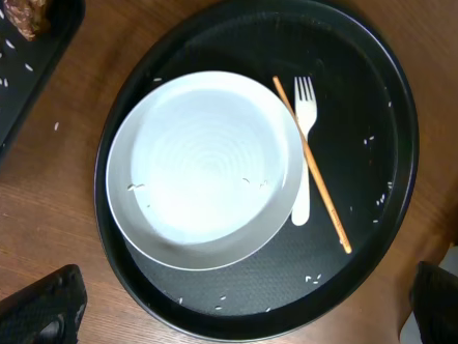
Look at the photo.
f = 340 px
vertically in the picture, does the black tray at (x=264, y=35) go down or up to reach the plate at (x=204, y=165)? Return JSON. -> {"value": "down"}
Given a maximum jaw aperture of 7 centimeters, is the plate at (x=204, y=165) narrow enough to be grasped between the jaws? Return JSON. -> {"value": false}
